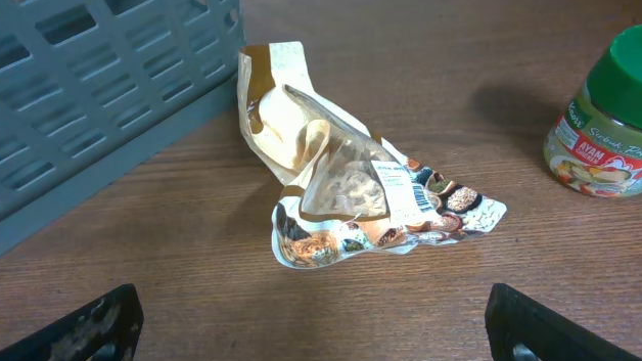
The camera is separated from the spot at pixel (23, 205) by 219 mm.
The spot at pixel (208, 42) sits 244 mm from the camera.
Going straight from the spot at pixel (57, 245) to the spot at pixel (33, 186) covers 47 mm.
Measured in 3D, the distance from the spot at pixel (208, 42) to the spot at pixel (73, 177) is 138 mm.
